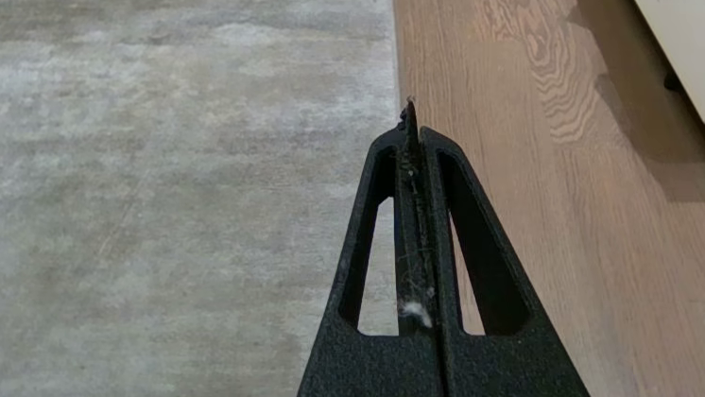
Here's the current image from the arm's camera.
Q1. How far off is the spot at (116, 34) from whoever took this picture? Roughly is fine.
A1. approximately 128 cm

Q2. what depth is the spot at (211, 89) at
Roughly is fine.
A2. approximately 116 cm

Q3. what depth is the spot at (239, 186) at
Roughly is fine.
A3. approximately 101 cm

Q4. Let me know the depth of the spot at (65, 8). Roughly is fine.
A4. approximately 134 cm

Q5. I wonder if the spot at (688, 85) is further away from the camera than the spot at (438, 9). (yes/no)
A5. no

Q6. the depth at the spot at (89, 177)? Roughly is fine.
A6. approximately 102 cm

